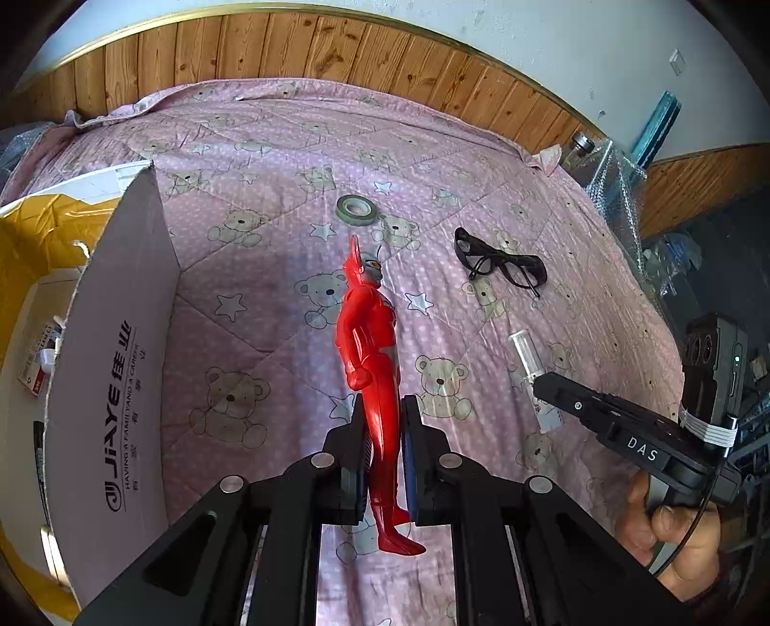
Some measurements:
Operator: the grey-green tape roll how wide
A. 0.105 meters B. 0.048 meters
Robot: B
